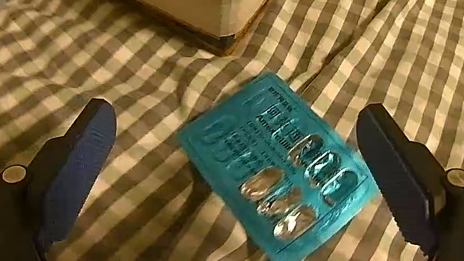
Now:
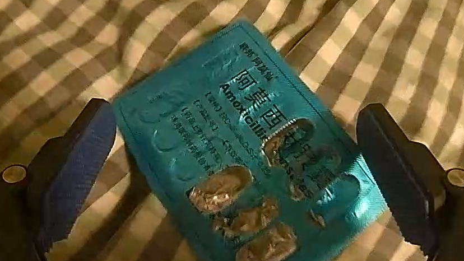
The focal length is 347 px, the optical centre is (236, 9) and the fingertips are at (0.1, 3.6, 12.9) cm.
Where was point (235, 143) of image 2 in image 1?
[270, 153]
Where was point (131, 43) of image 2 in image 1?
[188, 91]
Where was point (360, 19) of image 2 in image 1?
[352, 66]
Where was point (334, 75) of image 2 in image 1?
[335, 106]
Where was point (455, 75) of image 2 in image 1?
[427, 101]
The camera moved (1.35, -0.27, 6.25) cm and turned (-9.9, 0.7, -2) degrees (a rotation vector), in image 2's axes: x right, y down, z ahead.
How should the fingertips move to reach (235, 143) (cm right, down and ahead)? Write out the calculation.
Match in image 1: (270, 153)
Lens distortion: too large to triangulate
Depth by eye ≈ 11.8 cm
Right of the camera ≈ 0.0 cm
Down from the camera ≈ 4.8 cm
From the fingertips = (right, down, depth) - fingertips = (0.0, 4.8, 11.8) - (0.1, 3.6, 12.9) = (-0.1, 1.2, -1.1) cm
Is that point where the fingertips would close? yes
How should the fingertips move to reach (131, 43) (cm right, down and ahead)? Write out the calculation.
Match in image 1: (188, 91)
Lens distortion: small
Without the rotation = (188, 91) rotated by (9.9, -0.7, 2) degrees = (183, 28)
Disparity in x = 183 - 131 = 52 px
Pixels from centre = 183 - 236 = -53 px
Depth = (focal length * move right - pixels from centre * move ahead) / disparity = (347 * 1.35 - (-53) * 6.25) / 52 = (468.45 - (-331.25)) / 52 = 799.7 / 52 = 15.4 cm
Right of the camera ≈ -4.8 cm
Down from the camera ≈ 1.6 cm
From the fingertips = (right, down, depth) - fingertips = (-4.8, 1.6, 15.4) - (0.1, 3.6, 12.9) = (-4.9, -2.0, 2.5) cm
Is that point where the fingertips would close? no
